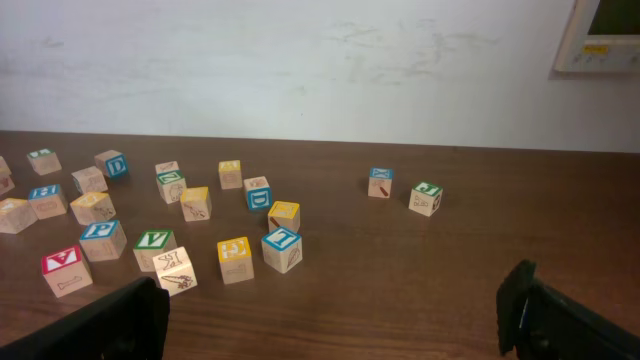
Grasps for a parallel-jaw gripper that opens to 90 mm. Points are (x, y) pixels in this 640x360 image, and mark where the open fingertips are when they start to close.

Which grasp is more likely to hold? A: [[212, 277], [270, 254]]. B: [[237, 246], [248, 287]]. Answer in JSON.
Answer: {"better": "B", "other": "blocked"}

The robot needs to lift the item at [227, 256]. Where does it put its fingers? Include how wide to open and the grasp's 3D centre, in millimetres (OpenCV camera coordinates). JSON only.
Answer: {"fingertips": [[221, 295], [250, 243]], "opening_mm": 74, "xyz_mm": [-81, 90, 328]}

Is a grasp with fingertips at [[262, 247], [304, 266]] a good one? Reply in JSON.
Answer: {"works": true}

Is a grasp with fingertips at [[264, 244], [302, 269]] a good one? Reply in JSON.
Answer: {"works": true}

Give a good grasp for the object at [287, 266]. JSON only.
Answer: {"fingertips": [[259, 241], [310, 271]]}

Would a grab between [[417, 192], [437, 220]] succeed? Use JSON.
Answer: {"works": true}

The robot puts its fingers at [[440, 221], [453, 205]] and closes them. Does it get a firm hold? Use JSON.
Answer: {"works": false, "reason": "slips"}

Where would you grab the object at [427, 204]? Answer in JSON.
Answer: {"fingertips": [[402, 202], [446, 205]]}

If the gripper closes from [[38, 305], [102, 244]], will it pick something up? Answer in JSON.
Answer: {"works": false, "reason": "blocked"}

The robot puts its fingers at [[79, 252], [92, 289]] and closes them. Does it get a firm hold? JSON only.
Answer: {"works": false, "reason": "blocked"}

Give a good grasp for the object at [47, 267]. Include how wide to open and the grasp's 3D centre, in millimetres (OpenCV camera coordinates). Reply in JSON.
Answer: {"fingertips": [[36, 290], [101, 262]], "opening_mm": 54, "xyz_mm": [-244, 96, 318]}

